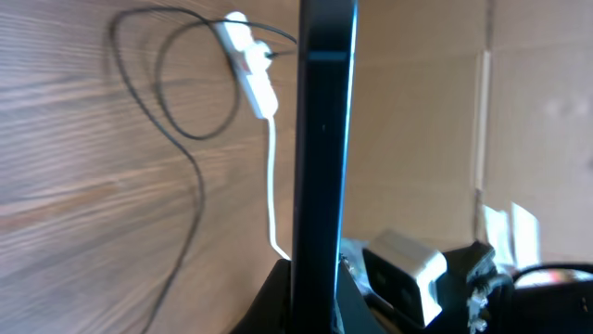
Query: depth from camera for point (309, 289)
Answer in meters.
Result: 0.062 meters
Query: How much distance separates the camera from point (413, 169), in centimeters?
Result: 94.4 centimeters
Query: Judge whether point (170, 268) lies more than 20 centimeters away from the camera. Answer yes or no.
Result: yes
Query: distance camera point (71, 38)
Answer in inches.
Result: 13.3 inches
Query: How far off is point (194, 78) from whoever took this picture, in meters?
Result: 0.493 meters
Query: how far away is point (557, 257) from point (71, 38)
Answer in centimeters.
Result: 116.8 centimeters
